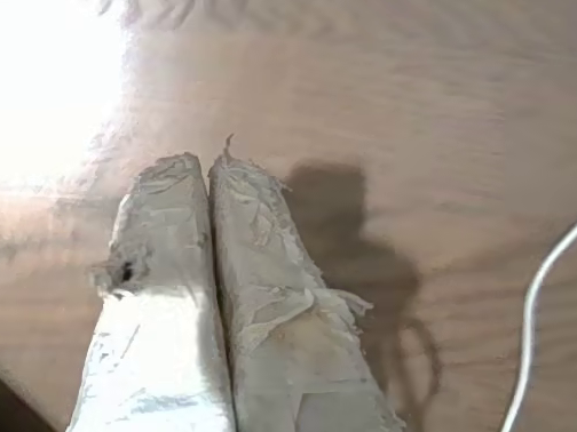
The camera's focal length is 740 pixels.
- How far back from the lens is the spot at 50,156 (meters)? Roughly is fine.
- It's about 0.56 meters away.
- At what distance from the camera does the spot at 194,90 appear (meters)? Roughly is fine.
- About 0.58 meters.
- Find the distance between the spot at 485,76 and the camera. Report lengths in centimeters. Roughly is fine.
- Depth: 62 centimeters.
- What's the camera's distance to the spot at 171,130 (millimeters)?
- I'd say 579 millimeters.
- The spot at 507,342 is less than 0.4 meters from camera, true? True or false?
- False.
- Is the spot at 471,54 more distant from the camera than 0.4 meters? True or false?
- True.
